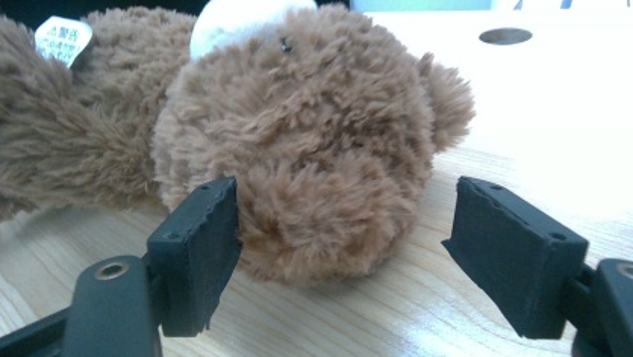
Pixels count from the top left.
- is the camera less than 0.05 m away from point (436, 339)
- No
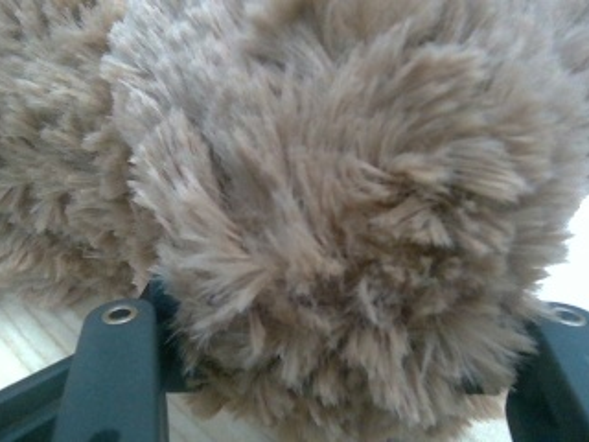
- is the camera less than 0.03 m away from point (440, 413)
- No
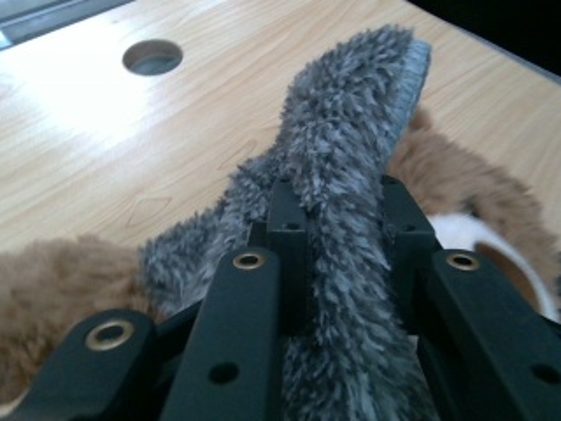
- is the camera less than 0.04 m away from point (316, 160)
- No
